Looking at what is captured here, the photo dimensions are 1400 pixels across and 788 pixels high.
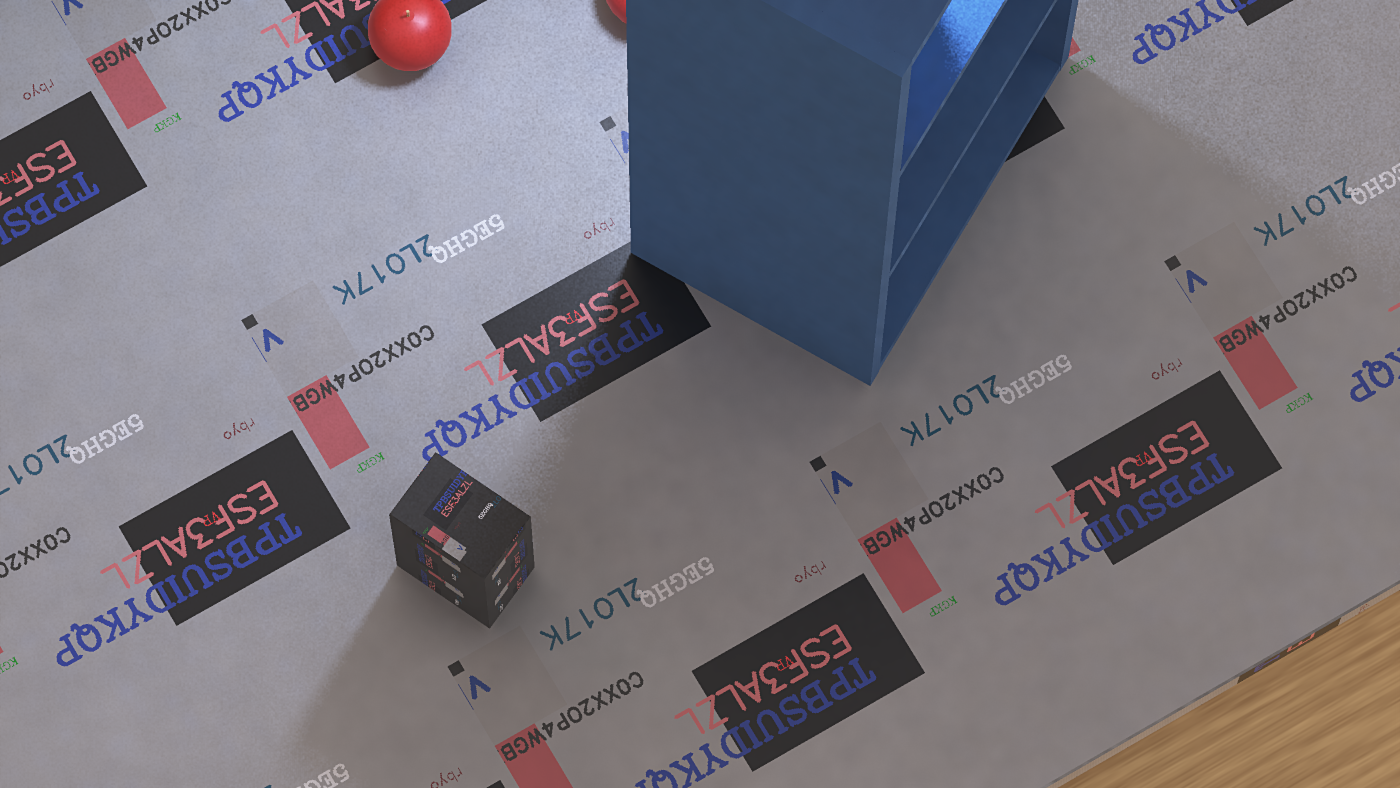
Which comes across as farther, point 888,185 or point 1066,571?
point 1066,571

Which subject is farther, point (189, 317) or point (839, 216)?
point (189, 317)

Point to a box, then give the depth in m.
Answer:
(462, 540), 4.922 m

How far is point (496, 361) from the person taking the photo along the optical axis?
5.121m

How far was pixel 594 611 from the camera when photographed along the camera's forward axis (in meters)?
5.061

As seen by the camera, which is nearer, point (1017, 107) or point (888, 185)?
point (888, 185)

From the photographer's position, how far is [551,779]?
16.474 feet

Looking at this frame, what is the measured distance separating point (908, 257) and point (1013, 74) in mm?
178

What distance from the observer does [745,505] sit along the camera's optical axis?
5.087m

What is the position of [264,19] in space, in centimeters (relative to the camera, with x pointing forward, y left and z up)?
(520.5, 35.4, 30.5)

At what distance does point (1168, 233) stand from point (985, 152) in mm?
161

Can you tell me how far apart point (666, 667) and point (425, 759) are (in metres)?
0.203

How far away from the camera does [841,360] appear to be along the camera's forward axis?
5096 millimetres

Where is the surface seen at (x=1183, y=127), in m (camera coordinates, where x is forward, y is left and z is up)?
(5.181, -0.392, 0.216)

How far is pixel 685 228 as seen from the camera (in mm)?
5008

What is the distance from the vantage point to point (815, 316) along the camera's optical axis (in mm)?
5028

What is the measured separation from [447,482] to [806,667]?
335 mm

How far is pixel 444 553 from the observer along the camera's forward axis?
16.154 ft
